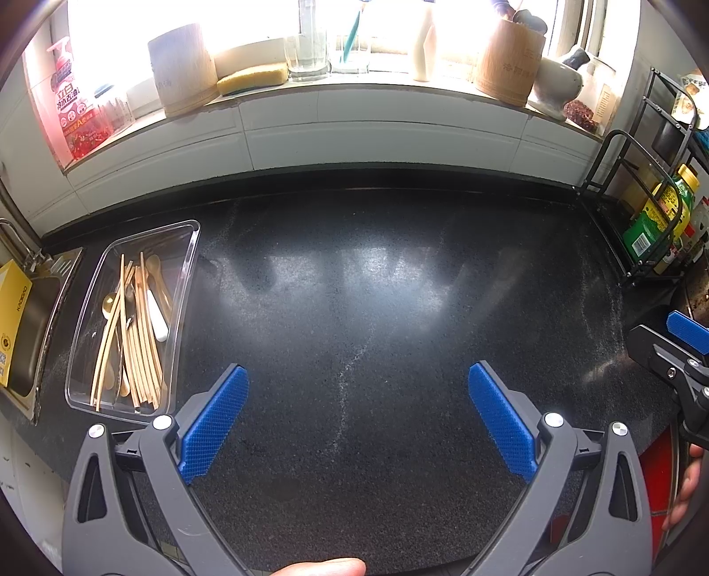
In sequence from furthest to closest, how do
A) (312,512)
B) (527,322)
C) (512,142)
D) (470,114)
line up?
(512,142), (470,114), (527,322), (312,512)

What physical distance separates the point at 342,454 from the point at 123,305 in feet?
1.092

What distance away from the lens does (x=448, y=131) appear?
0.352 meters

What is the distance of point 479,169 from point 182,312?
1.656 ft

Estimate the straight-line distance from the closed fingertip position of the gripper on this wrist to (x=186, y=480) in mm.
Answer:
95

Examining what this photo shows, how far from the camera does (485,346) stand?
27.7cm

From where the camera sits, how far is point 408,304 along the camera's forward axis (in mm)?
307

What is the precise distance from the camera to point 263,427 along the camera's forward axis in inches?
9.01

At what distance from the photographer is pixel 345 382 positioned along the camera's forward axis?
0.257 meters

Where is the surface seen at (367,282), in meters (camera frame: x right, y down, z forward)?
(0.014, -0.006, 0.323)

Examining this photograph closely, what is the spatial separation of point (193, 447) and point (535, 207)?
1.871 feet

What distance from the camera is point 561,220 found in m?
0.407

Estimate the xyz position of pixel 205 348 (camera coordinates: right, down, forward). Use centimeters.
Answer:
(-17.1, 6.9, 27.2)

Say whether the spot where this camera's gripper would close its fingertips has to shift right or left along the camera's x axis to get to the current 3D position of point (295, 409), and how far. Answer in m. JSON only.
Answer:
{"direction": "left", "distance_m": 0.057}

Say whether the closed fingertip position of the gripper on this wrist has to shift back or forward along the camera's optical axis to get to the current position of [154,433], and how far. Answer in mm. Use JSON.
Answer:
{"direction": "back", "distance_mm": 74}

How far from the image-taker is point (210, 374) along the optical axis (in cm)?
25.5

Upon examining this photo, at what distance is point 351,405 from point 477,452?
138mm

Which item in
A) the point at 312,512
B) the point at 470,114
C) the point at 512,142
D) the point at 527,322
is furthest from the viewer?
the point at 512,142

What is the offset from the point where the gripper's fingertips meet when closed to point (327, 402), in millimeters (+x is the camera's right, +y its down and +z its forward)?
(-26, 76, 115)

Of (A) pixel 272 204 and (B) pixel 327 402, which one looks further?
(A) pixel 272 204

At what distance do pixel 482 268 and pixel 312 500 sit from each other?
1.108ft

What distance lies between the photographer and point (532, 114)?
305mm

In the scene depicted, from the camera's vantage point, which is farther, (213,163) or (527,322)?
(213,163)

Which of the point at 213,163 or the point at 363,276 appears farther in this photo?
the point at 213,163

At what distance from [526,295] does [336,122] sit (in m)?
0.356

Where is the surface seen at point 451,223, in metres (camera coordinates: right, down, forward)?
(0.145, -0.096, 0.381)

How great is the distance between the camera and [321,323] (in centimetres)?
29.3
